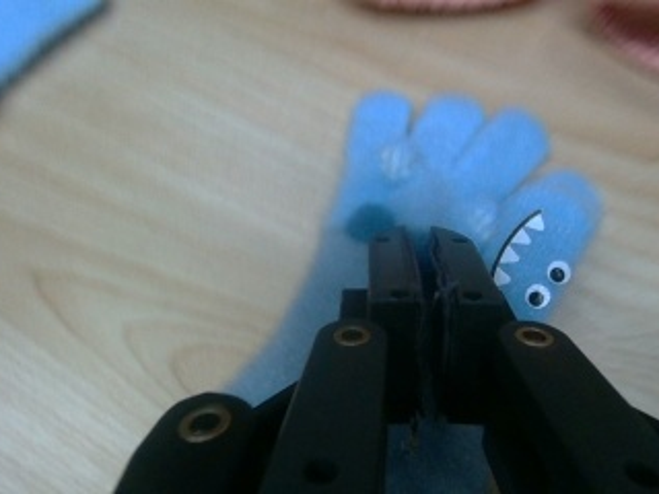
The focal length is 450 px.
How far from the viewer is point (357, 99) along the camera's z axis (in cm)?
15.0

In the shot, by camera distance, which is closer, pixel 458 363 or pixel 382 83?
pixel 458 363

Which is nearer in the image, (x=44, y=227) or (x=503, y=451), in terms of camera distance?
(x=503, y=451)

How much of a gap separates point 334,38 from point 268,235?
8.2cm

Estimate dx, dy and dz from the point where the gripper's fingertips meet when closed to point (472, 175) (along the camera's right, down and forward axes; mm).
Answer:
(18, -25, 4)

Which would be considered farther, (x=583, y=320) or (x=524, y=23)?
(x=524, y=23)

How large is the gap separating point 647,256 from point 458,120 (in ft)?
0.224

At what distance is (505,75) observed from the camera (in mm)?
152

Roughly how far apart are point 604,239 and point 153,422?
131 mm

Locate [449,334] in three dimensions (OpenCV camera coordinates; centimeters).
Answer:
(2.1, 1.5, 7.5)

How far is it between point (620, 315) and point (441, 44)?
110 mm

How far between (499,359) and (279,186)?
89mm

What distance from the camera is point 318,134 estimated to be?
0.475ft

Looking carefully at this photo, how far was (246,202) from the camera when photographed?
0.135 metres

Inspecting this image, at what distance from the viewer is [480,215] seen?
0.108 m

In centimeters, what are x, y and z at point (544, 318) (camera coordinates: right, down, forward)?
(5.0, 1.7, 10.0)

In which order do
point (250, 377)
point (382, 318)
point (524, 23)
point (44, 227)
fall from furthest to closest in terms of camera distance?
1. point (524, 23)
2. point (44, 227)
3. point (250, 377)
4. point (382, 318)

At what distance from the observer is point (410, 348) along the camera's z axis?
2.99 inches

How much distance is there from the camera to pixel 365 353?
0.067 m

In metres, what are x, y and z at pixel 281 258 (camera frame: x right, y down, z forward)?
(-0.013, 0.003, 0.127)

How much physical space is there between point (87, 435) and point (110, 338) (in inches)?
0.91

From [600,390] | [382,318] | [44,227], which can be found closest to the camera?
[600,390]

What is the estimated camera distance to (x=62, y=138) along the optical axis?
0.149 m

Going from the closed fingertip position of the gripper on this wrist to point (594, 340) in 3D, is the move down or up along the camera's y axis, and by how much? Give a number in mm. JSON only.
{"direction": "down", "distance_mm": 19}

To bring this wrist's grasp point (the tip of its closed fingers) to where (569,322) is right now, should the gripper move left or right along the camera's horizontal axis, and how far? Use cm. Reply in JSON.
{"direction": "right", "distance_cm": 4.3}

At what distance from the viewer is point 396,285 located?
0.080 meters

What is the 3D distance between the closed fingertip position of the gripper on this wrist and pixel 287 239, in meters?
0.038
